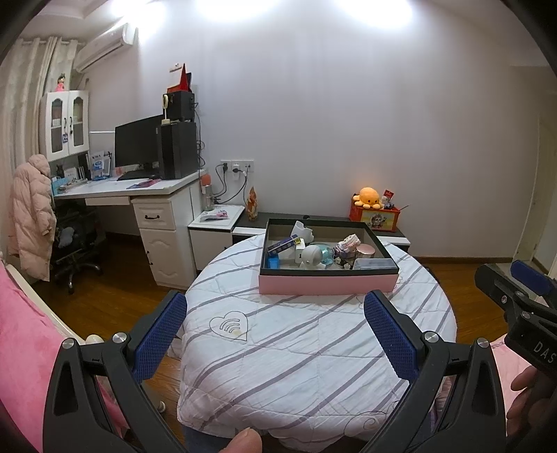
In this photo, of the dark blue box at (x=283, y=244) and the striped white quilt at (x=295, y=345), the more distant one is the dark blue box.
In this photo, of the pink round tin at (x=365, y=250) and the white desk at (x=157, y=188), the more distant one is the white desk.
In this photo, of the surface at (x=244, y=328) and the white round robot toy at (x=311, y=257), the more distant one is the white round robot toy at (x=311, y=257).
